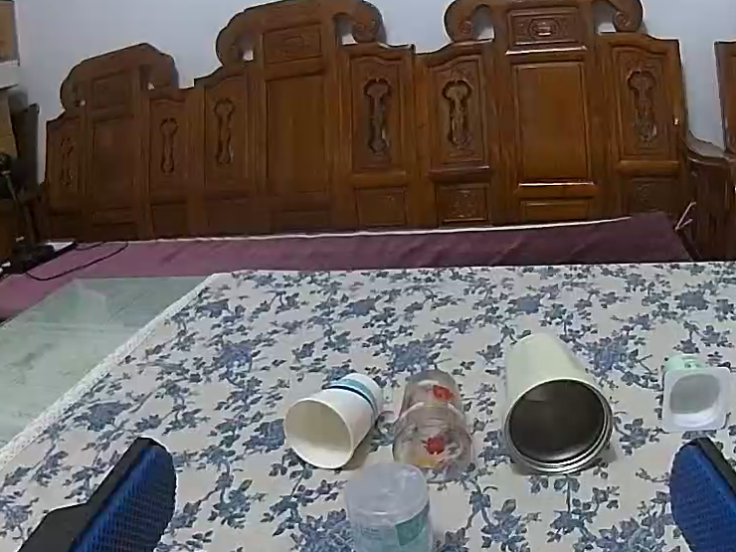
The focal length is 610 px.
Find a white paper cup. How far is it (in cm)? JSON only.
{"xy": [323, 429], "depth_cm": 52.7}
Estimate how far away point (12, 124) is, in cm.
195.3
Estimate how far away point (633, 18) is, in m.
1.434
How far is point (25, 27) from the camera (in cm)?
189.2
